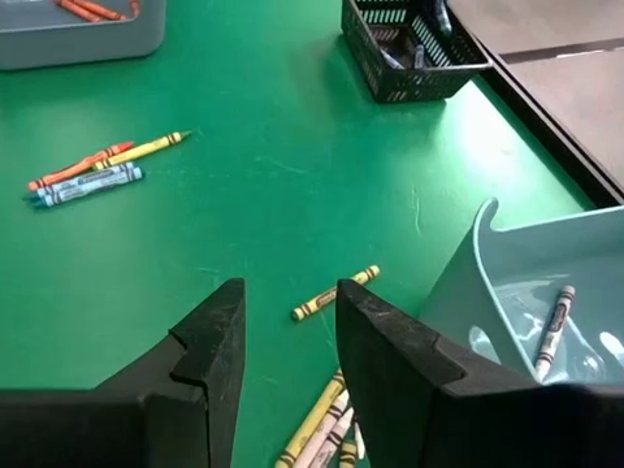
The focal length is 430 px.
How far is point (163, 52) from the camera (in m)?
0.444
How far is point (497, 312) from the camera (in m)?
0.195
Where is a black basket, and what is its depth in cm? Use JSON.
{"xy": [393, 25], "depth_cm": 50.1}
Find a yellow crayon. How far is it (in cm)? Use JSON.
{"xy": [315, 304], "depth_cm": 30.9}
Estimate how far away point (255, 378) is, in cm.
28.3
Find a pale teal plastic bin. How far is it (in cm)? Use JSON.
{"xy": [603, 251], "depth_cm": 34.5}
